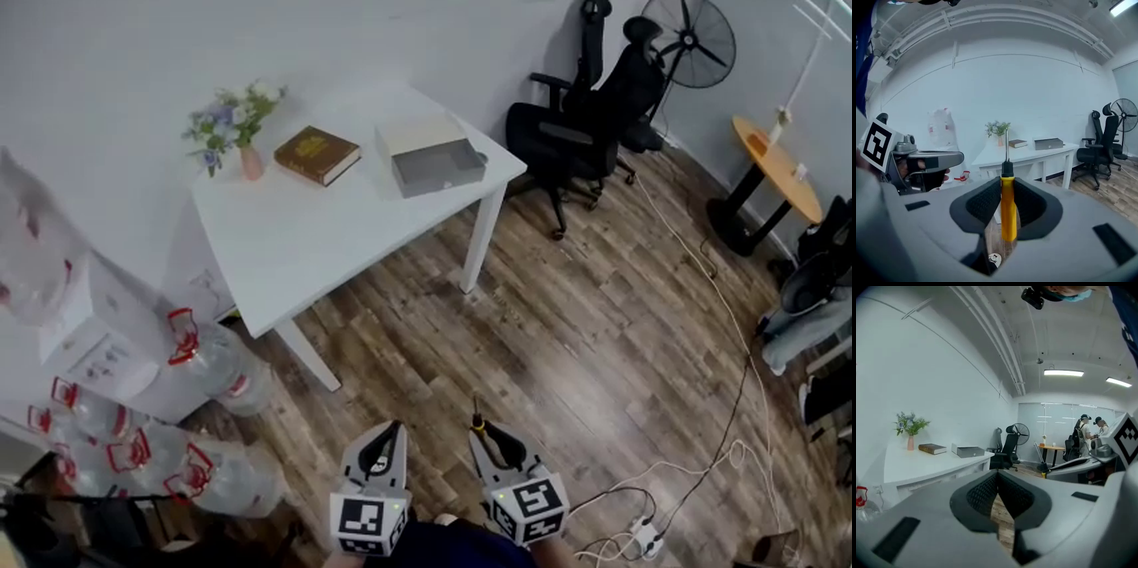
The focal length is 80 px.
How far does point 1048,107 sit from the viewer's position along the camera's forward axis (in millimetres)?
1052

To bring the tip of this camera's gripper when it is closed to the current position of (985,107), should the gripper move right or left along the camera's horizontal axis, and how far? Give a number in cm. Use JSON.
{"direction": "left", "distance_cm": 16.6}

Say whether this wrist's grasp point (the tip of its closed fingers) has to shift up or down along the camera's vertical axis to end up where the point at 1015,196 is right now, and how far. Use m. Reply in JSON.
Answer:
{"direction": "down", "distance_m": 0.026}

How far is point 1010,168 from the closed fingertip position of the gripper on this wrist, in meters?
0.02

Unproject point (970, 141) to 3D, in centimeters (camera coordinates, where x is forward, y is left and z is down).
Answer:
(115.6, 36.8, 1.2)

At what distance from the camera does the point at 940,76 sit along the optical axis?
1019 millimetres

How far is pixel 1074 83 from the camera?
948mm

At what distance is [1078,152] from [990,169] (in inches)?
61.61

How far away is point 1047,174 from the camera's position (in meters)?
1.20

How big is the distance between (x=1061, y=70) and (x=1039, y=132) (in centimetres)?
127.4

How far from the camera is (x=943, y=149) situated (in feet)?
3.12

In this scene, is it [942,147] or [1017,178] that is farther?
[942,147]

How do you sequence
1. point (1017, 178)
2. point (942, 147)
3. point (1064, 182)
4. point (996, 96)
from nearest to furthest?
point (1017, 178), point (1064, 182), point (942, 147), point (996, 96)

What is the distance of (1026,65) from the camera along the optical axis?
96.4cm

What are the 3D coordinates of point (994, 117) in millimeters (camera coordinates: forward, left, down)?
(1102, 37, -324)

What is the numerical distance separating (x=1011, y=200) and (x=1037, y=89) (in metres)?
1.37

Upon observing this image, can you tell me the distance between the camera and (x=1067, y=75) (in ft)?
3.07

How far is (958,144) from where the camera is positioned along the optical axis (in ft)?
3.83

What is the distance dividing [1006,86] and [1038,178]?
1509mm

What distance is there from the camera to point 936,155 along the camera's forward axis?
5.27 inches

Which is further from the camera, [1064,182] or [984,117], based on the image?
[984,117]

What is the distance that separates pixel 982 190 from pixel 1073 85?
6.450 feet

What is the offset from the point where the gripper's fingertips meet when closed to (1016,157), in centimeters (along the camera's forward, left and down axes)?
(47.7, -13.0, 6.9)

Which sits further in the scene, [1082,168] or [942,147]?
[1082,168]

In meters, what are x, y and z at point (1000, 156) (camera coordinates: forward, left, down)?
(0.656, -0.027, 0.126)

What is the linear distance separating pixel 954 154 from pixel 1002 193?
11.7cm

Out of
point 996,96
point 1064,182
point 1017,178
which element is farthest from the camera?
point 996,96
